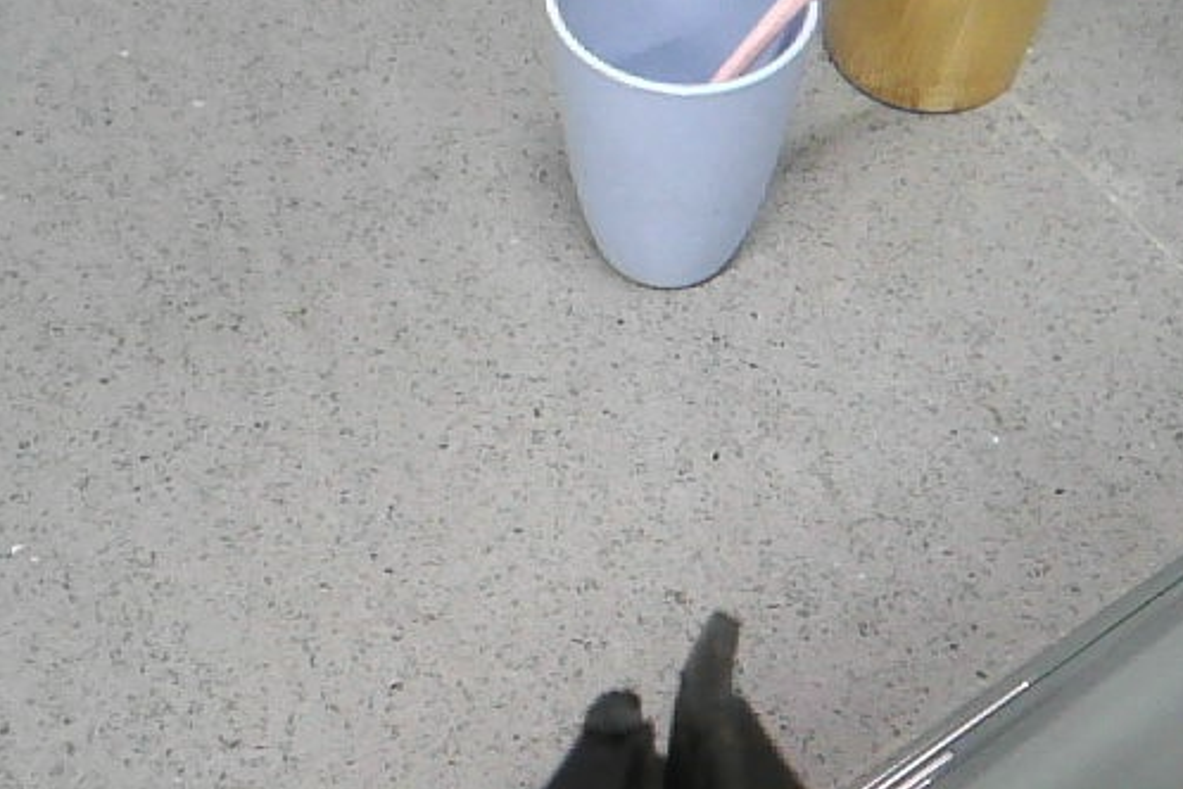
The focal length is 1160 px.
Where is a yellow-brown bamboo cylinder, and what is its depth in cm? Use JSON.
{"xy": [915, 51], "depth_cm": 43.7}
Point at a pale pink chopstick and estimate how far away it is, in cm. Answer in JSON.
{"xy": [758, 39], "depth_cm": 33.9}
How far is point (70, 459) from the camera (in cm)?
37.6
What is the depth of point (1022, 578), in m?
0.376
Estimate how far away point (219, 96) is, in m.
0.449
